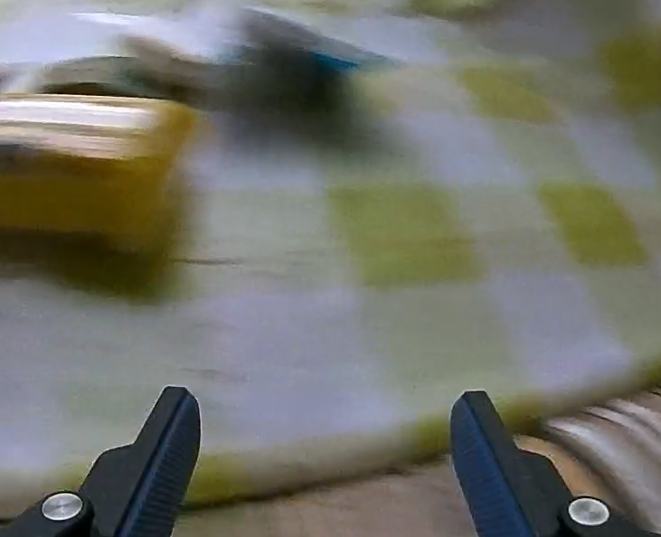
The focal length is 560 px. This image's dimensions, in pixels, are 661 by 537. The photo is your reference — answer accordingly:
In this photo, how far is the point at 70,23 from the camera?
0.29 metres

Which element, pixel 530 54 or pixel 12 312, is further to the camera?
pixel 530 54

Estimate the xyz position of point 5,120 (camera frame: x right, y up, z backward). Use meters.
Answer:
(-0.118, 0.053, -0.175)

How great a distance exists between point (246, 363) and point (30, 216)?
0.09 meters

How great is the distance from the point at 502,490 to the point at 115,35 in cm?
27.0

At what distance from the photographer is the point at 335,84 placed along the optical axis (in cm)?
29.6

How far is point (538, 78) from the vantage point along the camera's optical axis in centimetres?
34.2

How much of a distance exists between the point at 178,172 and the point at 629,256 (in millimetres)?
219

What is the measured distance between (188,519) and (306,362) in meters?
0.07

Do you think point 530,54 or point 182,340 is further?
point 530,54

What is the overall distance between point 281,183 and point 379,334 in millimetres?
82

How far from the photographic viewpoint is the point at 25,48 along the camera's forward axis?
0.886ft

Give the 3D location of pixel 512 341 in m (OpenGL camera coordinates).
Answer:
(0.071, -0.029, -0.210)

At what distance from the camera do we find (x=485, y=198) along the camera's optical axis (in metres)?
0.26

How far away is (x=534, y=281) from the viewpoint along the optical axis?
0.764 ft

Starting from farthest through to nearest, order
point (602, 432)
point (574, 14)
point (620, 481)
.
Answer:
point (574, 14), point (602, 432), point (620, 481)

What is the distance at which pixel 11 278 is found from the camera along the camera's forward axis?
0.18 m

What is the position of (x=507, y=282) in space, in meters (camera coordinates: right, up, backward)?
(0.075, -0.006, -0.229)

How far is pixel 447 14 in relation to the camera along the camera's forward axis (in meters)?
0.36

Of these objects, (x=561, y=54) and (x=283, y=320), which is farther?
(x=561, y=54)

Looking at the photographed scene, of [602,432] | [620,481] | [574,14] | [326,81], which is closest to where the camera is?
[620,481]

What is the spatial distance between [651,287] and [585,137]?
0.380 feet

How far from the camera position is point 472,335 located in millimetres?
208
